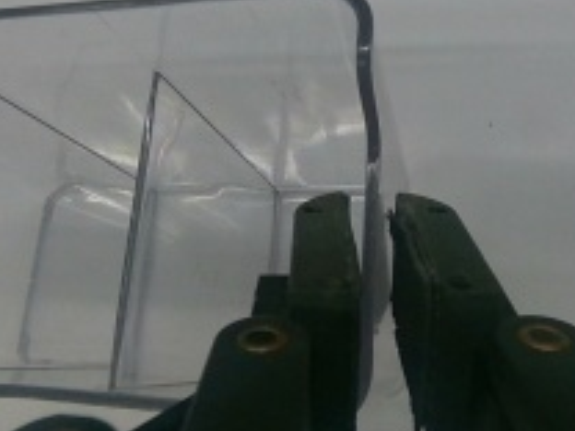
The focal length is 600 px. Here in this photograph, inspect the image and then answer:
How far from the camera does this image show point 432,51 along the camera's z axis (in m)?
0.185

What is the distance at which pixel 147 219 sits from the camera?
200mm

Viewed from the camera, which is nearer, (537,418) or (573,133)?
(537,418)

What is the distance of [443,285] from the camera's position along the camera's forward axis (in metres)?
0.077

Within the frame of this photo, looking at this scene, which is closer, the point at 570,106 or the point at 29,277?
the point at 570,106

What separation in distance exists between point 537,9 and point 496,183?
2.23 inches

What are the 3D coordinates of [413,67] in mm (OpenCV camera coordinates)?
(39, -46, 186)

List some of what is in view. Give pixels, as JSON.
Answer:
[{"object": "clear divided box", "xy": [76, 197]}]

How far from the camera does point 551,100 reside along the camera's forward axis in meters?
0.171

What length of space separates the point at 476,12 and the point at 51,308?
16.8 cm

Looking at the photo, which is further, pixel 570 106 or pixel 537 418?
pixel 570 106

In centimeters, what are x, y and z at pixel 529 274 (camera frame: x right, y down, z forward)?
(6.7, 1.6, 16.2)

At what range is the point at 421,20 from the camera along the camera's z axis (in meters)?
0.189

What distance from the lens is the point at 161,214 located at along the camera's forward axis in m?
0.199

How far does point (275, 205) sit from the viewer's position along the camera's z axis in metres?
0.191

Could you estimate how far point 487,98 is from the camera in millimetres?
177

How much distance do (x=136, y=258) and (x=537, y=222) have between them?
124 millimetres
